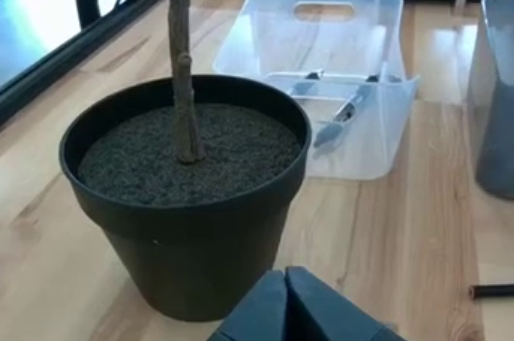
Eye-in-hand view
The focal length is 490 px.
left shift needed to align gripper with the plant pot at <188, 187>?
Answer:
yes
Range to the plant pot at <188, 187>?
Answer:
Somewhere near 23.0 centimeters.
